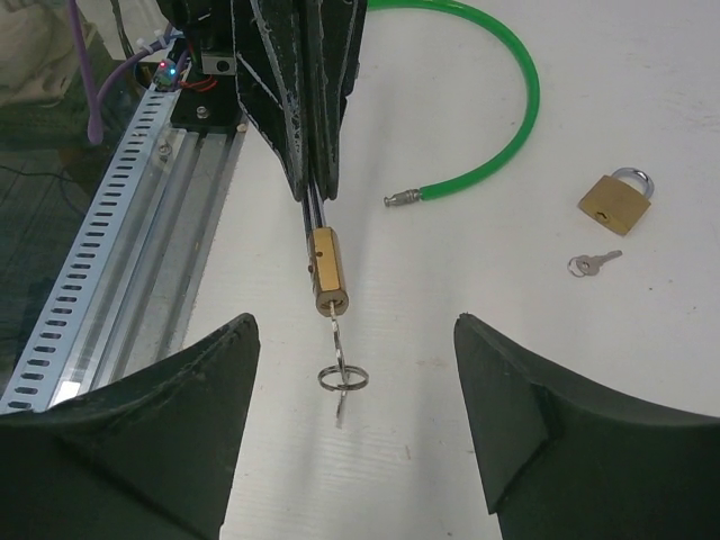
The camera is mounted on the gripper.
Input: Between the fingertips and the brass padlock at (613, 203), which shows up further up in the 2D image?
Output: In the 2D image, the brass padlock at (613, 203) appears further up.
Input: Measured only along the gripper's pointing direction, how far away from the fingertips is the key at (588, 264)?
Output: Something like 16.1 centimetres.
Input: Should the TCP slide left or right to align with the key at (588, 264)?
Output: For the key at (588, 264), it's right.
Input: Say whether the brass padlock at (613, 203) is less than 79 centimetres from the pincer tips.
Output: yes
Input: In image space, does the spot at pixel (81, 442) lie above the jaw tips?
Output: No.
